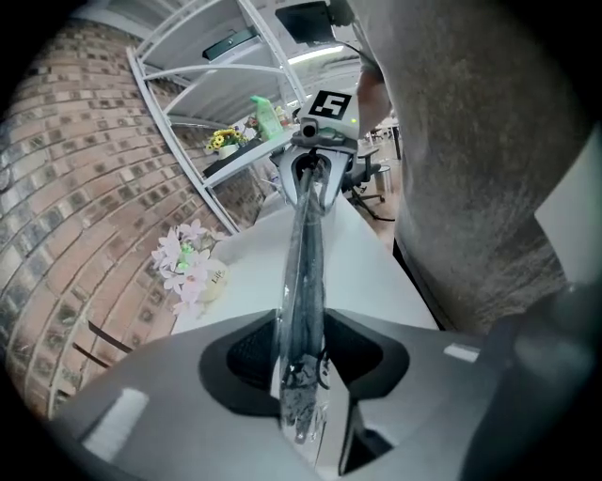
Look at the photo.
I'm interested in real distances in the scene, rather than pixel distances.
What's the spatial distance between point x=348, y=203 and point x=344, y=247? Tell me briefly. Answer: Approximately 18.8 cm.
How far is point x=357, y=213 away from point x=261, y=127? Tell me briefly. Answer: Just about 60.7 cm.
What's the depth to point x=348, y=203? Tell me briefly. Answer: Estimated at 41.9 cm.
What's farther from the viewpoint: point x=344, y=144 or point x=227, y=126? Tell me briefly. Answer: Farther: point x=227, y=126
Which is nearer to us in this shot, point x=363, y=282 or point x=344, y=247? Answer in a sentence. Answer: The closer one is point x=363, y=282.
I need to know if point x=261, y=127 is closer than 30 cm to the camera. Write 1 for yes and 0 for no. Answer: 0
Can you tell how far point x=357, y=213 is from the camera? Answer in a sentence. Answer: I'd estimate 36.3 cm.
